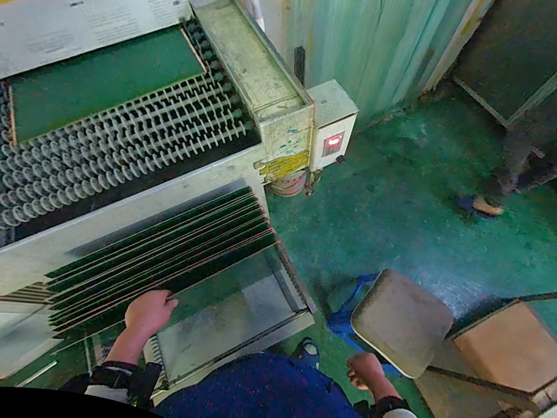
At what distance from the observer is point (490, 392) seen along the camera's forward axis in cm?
112.0

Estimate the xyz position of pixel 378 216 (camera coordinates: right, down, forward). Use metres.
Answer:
(0.624, 0.047, 1.618)

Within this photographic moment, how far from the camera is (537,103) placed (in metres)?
1.500

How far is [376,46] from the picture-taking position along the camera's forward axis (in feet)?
4.323

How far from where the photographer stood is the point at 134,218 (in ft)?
2.267

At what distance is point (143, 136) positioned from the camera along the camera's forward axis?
704 mm

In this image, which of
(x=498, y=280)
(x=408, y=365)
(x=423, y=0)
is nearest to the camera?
(x=408, y=365)

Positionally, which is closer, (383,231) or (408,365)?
(408,365)

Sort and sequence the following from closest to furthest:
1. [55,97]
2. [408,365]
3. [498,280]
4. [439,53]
[55,97]
[408,365]
[498,280]
[439,53]

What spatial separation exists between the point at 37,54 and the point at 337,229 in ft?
4.943

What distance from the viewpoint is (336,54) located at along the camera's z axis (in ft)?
4.090

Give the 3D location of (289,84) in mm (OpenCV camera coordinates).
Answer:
(29, -321, 663)

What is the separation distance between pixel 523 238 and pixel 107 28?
2.102 meters

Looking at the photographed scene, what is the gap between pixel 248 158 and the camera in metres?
0.683

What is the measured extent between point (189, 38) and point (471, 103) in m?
2.033

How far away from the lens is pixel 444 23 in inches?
56.56

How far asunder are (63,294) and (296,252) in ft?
3.784

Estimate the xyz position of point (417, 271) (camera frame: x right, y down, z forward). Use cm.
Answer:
(81.6, 36.6, 151.2)

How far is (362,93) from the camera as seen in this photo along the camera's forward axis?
61.61 inches

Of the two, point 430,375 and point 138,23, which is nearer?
point 138,23

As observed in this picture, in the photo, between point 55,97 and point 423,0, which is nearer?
point 55,97

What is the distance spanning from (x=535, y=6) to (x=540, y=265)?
1471 millimetres

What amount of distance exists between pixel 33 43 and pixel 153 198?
63.2cm
